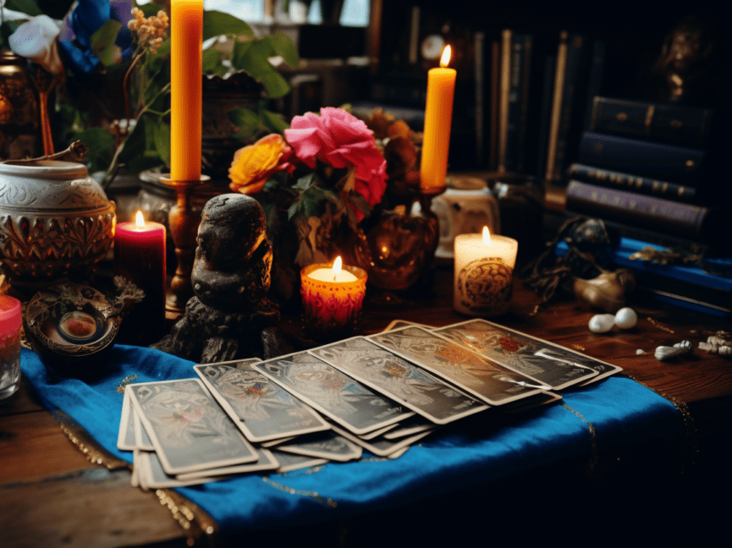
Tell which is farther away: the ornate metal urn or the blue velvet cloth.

The ornate metal urn

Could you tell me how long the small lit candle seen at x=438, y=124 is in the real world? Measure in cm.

12.0 cm

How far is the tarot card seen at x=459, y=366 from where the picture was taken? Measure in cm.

65.9 cm

